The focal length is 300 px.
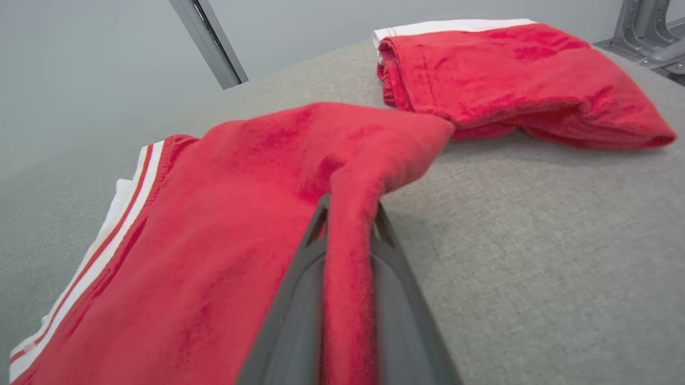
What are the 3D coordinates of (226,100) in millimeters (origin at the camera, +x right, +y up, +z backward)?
(-144, 115, -370)

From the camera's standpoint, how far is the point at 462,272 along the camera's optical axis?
14.6cm

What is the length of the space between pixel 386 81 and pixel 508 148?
0.314 ft

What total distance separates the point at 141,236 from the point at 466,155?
19.7 cm

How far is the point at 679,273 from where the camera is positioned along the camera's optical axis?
0.12 meters

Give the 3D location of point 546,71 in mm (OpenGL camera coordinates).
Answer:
(127, 76, -177)

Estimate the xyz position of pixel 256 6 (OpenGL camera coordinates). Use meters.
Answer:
(-0.178, 0.385, -0.608)

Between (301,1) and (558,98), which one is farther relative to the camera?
(301,1)

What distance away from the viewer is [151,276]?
132 mm

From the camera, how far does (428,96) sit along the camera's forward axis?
18.0 centimetres

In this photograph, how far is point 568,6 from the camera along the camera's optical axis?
69.2cm

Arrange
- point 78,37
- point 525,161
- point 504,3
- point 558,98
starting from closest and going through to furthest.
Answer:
1. point 558,98
2. point 525,161
3. point 78,37
4. point 504,3

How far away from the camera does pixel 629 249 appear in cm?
13.2

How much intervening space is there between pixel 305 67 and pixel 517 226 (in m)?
0.32

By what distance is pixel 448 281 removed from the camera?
14.5 cm

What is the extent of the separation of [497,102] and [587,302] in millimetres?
109

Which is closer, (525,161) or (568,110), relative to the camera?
(568,110)

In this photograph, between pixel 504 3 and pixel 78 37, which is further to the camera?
pixel 504 3

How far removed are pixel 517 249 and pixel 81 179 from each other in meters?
0.41

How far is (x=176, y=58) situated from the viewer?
638 mm

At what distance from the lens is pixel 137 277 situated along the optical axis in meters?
0.14

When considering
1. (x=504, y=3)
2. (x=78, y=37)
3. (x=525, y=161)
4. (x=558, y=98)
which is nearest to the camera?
(x=558, y=98)

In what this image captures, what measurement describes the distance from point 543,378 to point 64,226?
1.179ft
